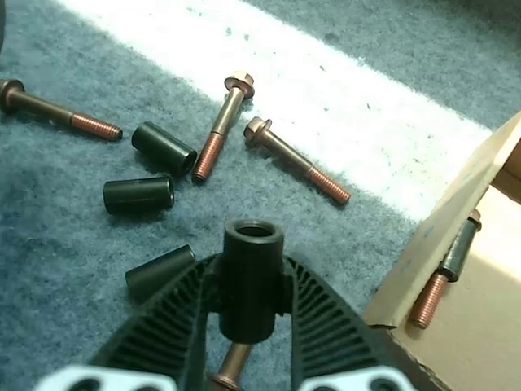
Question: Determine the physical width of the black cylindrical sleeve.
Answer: 2.0 centimeters

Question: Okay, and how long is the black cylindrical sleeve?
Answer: 4.1 centimeters

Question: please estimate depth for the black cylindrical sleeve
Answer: 11.2 centimeters

